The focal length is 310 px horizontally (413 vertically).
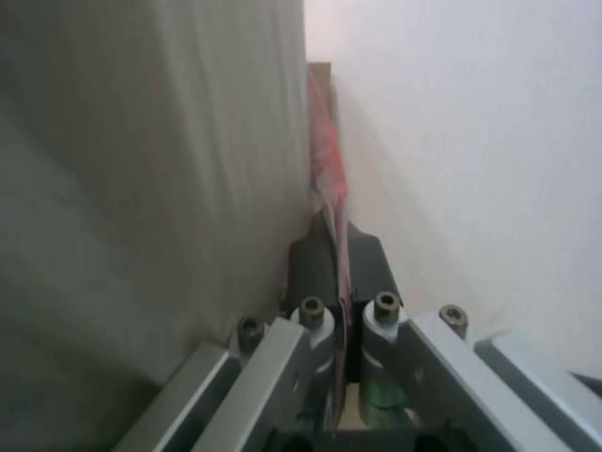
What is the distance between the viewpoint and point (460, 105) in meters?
0.50

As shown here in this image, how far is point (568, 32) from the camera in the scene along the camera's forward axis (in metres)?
0.43

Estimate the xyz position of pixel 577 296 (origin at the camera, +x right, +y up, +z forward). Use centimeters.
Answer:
(48.9, -9.3, 53.6)

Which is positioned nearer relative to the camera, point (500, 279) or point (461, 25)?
point (461, 25)

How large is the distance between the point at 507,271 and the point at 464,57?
0.983ft

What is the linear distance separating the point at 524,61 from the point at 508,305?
32.6 cm

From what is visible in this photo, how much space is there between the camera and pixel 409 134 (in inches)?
21.00

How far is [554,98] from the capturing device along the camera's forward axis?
461 millimetres

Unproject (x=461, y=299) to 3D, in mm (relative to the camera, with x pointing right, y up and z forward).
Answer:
(311, -107, 594)

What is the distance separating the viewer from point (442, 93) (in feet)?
1.64

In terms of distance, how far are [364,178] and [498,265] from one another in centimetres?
27.3

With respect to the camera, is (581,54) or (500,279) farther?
(500,279)

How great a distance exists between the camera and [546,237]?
52.1cm

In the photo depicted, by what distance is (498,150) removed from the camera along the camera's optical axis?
0.50 metres

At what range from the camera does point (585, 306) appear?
53.7 centimetres

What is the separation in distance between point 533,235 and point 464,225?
0.363 ft

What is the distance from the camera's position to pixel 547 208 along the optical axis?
0.51 meters

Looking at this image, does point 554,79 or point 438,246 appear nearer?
point 554,79

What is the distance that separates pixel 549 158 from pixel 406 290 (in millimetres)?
292

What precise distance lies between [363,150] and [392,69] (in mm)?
114

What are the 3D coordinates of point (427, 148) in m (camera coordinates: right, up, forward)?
(0.220, 0.103, 0.532)
